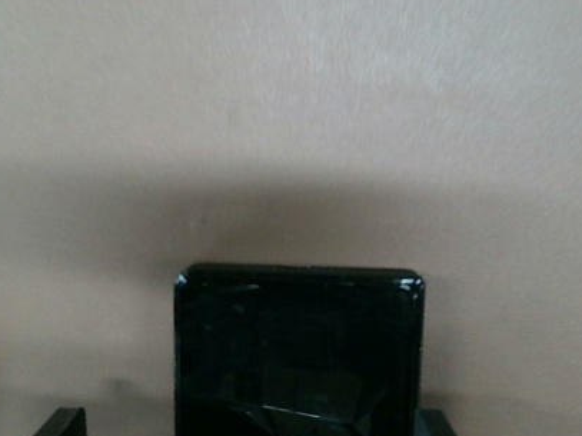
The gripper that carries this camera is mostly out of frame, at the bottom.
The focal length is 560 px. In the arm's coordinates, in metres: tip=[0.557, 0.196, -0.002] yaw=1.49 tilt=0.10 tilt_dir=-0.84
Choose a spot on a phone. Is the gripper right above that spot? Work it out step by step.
Phone: at (299, 359)
Going straight down, the gripper lands at: (251, 421)
Gap right in the picture ≈ 0.015 m
Gap up in the picture ≈ 0.022 m
Picture right, in the arm's axes = (cos(yaw), sin(yaw)) = (cos(1.49), sin(1.49)) = (0.081, 0.997)
Picture up, in the arm's axes = (-sin(yaw), cos(yaw)) = (-0.997, 0.081)
Move = gap right × picture right + gap up × picture up = 0.015 × (0.081, 0.997) + 0.022 × (-0.997, 0.081) = (-0.021, 0.017) m
New position = tip + move = (0.557, 0.196) + (-0.021, 0.017) = (0.536, 0.213) m
Length of the move = √((-0.021)² + 0.017²) = 0.027 m
Lined up (within 0.02 m)? 0.027 ≥ 0.02, so no
